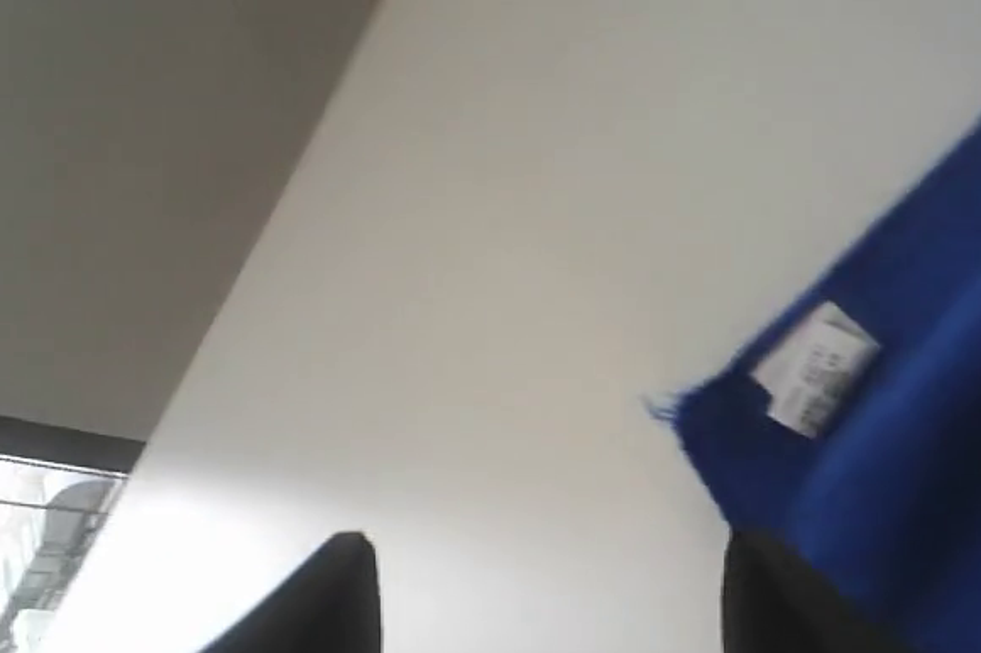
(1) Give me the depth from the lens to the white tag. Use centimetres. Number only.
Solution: 19.5
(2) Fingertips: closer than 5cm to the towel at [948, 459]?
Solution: Nope.
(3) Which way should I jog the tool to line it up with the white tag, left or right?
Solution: right
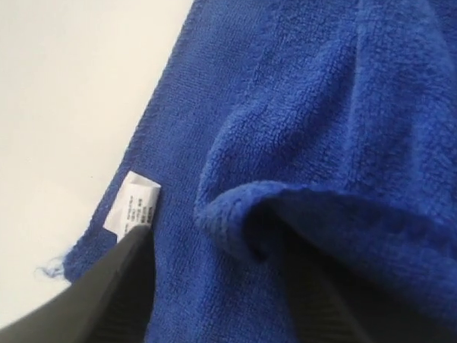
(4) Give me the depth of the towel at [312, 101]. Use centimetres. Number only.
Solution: 11.8
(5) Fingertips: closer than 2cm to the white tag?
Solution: Nope.
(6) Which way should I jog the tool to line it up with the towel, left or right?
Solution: right
